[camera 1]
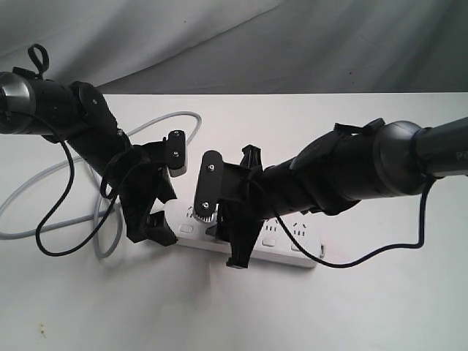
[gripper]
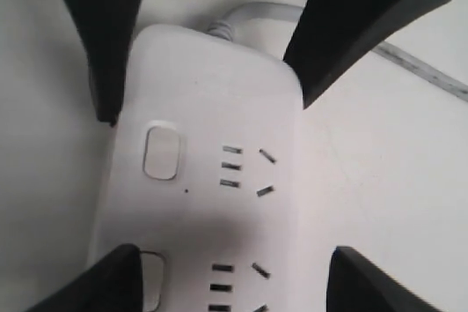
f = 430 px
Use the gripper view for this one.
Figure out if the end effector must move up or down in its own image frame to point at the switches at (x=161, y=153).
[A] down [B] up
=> B
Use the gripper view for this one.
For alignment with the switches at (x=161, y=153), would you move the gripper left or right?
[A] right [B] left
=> B
